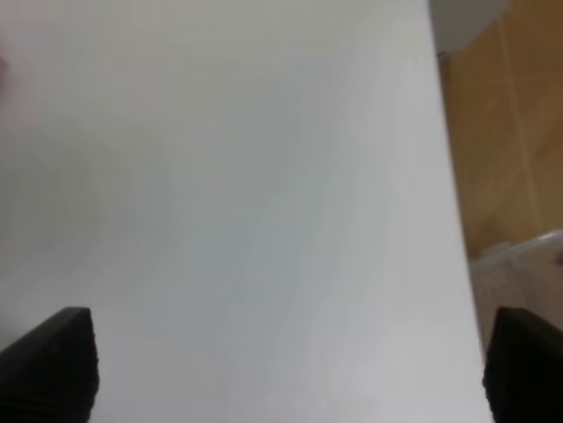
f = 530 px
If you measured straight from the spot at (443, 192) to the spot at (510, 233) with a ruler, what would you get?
approx. 970 mm

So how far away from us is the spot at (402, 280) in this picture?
approx. 442 mm

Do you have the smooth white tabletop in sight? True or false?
true

